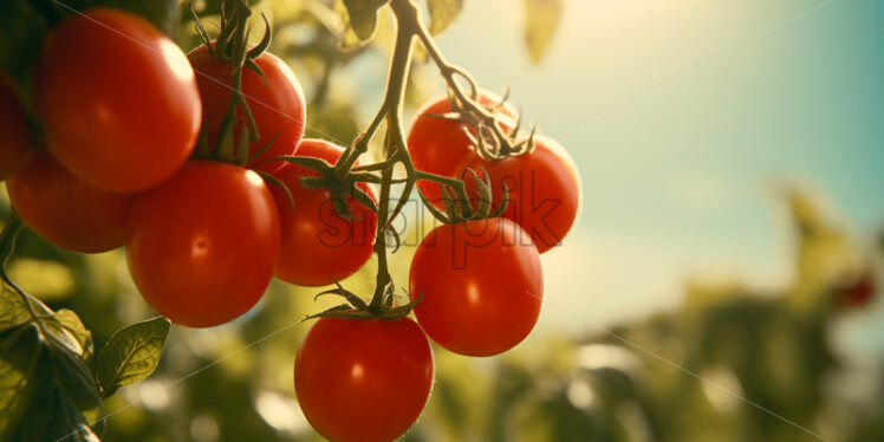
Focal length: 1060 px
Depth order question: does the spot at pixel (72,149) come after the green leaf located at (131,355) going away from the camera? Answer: nope
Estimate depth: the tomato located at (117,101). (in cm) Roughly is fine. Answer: Measured from the camera, the tomato located at (117,101) is 25 centimeters away.
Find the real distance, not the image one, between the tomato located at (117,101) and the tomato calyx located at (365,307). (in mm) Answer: The straight-line distance between the tomato located at (117,101) and the tomato calyx located at (365,307) is 116 millimeters.
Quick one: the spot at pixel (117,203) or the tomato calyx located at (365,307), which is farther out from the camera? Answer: Seen from the camera, of the tomato calyx located at (365,307) and the spot at pixel (117,203) the further one is the tomato calyx located at (365,307).
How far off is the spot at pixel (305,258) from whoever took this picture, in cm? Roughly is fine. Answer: The spot at pixel (305,258) sits 32 centimeters from the camera.
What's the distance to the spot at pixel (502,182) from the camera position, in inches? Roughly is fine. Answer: From the viewpoint of this photo, the spot at pixel (502,182) is 14 inches away.
